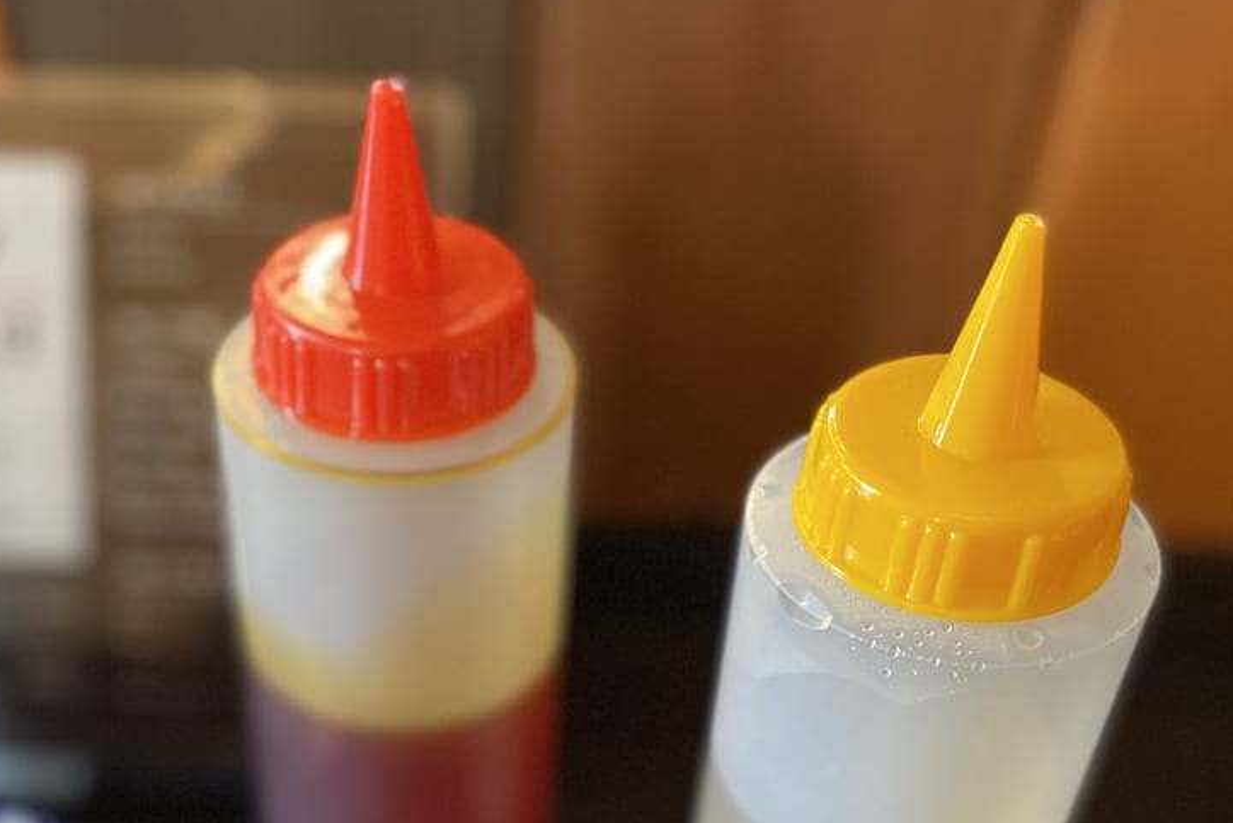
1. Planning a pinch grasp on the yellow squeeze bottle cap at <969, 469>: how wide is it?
5.5 cm.
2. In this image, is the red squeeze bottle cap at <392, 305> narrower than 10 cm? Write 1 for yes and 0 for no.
1
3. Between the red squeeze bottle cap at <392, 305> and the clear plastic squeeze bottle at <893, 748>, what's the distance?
12.4 cm.
